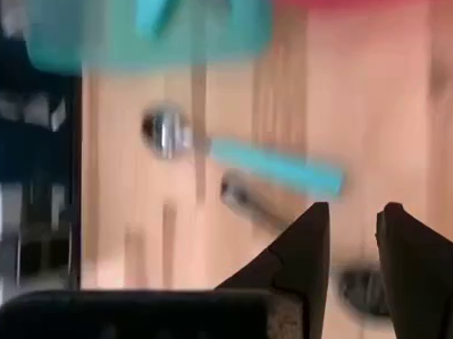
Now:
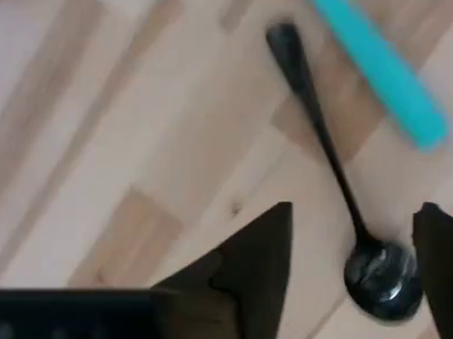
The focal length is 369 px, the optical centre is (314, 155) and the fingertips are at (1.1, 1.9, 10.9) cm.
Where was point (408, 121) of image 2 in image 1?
[318, 190]
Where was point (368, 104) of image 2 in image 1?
[294, 195]
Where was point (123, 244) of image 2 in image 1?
out of view
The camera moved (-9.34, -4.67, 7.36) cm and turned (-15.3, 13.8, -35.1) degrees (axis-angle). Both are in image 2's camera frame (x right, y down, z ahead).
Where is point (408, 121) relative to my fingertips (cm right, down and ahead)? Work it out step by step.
In image 1: (318, 190)
Lens distortion: small
Without the rotation = (318, 190) rotated by (15.3, -13.8, 35.1) degrees = (241, 64)
Parallax in x = 241 − 408 = -167 px
Pixels from centre = 241 − 314 = -73 px
Depth = (focal length × move right − pixels from centre × move ahead) ÷ parallax = (369 × (-9.34) − (-73) × 7.36) ÷ (-167) = (-3446.46 − (-537.28)) ÷ (-167) = -2909.18 ÷ (-167) = 17.4 cm
Right of the camera = (x − centre x) × depth ÷ focal length = (408 − 314) × 17.4 ÷ 369 = 4.4 cm
Down from the camera = (y − centre y) × depth ÷ focal length = (121 − 155) × 17.4 ÷ 369 = -1.6 cm
From the fingertips = (right, down, depth) − fingertips = (4.4, -1.6, 17.4) − (1.1, 1.9, 10.9) = (3.3, -3.5, 6.5) cm
Would closing now pinch that exact spot? no
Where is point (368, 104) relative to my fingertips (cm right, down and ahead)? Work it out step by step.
In image 1: (294, 195)
Lens distortion: small
Without the rotation = (294, 195) rotated by (15.3, -13.8, 35.1) degrees = (216, 53)
Parallax in x = 216 − 368 = -152 px
Pixels from centre = 216 − 314 = -98 px
Depth = (focal length × move right − pixels from centre × move ahead) ÷ parallax = (369 × (-9.34) − (-98) × 7.36) ÷ (-152) = (-3446.46 − (-721.28)) ÷ (-152) = -2725.18 ÷ (-152) = 17.9 cm
Right of the camera = (x − centre x) × depth ÷ focal length = (368 − 314) × 17.9 ÷ 369 = 2.6 cm
Down from the camera = (y − centre y) × depth ÷ focal length = (104 − 155) × 17.9 ÷ 369 = -2.5 cm
From the fingertips = (right, down, depth) − fingertips = (2.6, -2.5, 17.9) − (1.1, 1.9, 10.9) = (1.5, -4.4, 7.0) cm
Would closing now pinch that exact spot? no
